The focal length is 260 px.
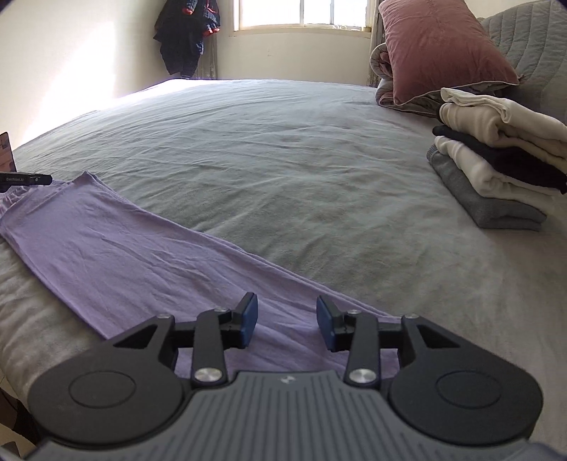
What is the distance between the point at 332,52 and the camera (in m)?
2.047

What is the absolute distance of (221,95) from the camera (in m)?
0.942

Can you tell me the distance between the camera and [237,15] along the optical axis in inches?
79.54

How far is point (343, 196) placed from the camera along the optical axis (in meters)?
0.306

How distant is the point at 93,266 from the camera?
20.3 cm

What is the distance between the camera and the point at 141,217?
0.887ft

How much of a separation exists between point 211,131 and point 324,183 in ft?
1.068

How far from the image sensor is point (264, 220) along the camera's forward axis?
0.262 m

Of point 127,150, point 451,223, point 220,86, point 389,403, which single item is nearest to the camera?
point 389,403

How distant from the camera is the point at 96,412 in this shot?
0.034m

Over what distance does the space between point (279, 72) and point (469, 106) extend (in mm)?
2522

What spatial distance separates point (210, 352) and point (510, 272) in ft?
0.938

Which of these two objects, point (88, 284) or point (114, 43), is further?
point (114, 43)

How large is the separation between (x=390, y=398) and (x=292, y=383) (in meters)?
0.022

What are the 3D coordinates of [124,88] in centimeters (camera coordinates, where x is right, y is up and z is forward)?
(-146.2, 133.3, 178.8)

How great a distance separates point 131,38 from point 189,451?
2811 millimetres

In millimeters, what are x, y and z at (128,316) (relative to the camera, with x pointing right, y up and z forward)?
(-116, -59, 162)

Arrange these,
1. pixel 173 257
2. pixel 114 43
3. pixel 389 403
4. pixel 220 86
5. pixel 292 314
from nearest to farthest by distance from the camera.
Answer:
pixel 389 403 < pixel 292 314 < pixel 173 257 < pixel 220 86 < pixel 114 43

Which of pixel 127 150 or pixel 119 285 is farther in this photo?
pixel 127 150

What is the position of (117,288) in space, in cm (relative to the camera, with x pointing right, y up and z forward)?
(-13.9, -4.4, 18.2)

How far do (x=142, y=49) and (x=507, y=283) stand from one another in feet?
9.518

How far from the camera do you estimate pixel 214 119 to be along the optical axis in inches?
23.96
